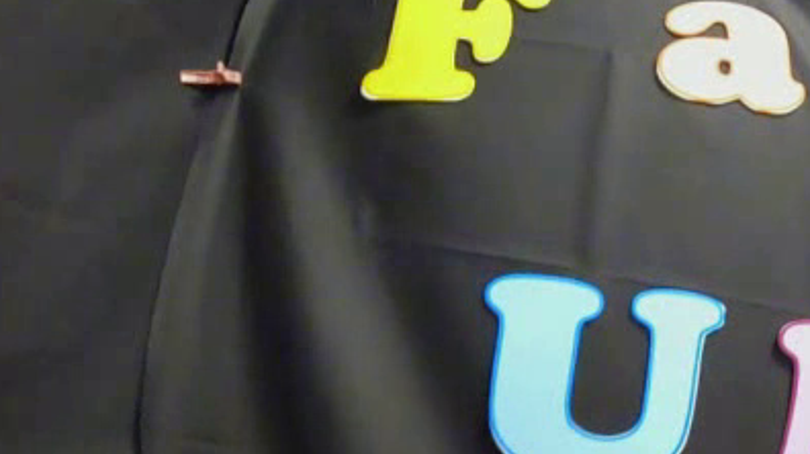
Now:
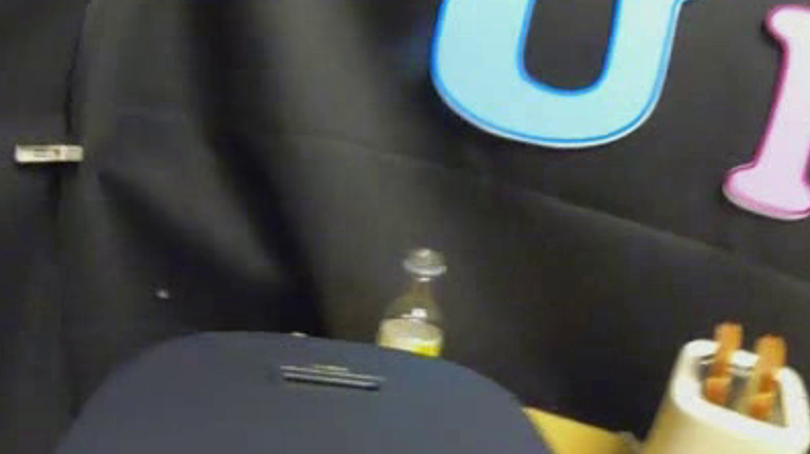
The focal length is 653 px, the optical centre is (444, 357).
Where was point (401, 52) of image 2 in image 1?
[460, 405]
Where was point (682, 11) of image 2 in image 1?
[706, 345]
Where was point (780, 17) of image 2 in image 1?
[790, 334]
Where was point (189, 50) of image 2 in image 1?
[253, 387]
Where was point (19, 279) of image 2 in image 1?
out of view
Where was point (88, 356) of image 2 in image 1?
out of view
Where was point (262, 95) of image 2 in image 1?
[331, 440]
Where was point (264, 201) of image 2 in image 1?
out of view
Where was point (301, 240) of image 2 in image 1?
out of view
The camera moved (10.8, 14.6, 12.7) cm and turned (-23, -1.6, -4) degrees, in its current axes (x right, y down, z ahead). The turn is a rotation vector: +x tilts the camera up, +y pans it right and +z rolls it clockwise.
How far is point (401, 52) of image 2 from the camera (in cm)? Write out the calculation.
In image 1: (460, 405)
Lens distortion: too large to triangulate
Estimated depth ≈ 73.5 cm
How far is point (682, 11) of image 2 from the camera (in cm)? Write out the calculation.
In image 1: (706, 345)
Lens distortion: too large to triangulate
Estimated depth ≈ 63.7 cm
